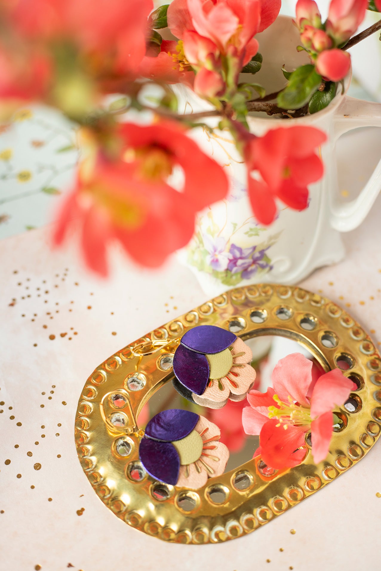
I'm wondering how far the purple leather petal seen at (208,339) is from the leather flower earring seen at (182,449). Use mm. 49
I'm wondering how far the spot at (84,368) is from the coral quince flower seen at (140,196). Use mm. 153
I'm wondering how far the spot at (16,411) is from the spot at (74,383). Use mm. 26
